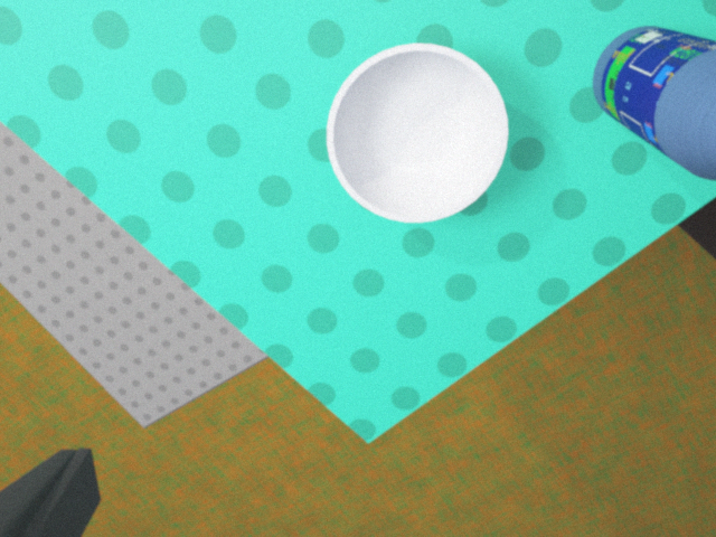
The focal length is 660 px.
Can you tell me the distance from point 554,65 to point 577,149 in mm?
46

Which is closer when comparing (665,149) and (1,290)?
(665,149)

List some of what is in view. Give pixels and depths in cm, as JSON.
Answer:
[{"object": "bowl", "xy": [417, 132], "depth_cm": 34.4}]

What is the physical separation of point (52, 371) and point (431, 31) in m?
1.125

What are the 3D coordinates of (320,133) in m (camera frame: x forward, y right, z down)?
(0.350, -0.020, -0.072)

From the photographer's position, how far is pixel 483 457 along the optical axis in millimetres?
1275

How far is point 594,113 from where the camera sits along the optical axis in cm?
34.1

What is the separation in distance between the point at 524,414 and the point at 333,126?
102.2 centimetres

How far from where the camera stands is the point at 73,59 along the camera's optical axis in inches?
13.31

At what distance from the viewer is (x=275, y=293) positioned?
392 millimetres

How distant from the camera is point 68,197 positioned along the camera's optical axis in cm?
37.1

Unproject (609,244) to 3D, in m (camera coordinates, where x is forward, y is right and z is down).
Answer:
(0.372, 0.142, -0.014)

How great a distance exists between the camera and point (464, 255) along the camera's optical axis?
378 millimetres

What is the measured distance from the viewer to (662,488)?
4.242 ft

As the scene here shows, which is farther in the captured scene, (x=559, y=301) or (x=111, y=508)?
(x=111, y=508)

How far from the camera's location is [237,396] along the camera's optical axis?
1.233 m

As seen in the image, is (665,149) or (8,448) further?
(8,448)

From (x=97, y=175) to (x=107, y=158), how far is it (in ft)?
0.039
